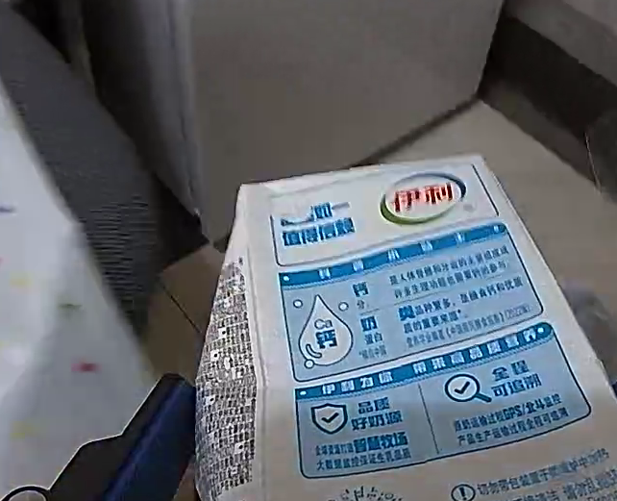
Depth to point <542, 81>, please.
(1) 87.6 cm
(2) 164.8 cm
1
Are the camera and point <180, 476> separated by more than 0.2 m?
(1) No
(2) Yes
1
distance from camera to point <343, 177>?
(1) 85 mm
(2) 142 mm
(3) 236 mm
2
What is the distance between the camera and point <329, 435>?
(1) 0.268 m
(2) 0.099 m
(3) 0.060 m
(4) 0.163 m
2
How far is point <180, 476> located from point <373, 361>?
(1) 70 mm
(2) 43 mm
2
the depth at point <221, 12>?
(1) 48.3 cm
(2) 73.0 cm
1
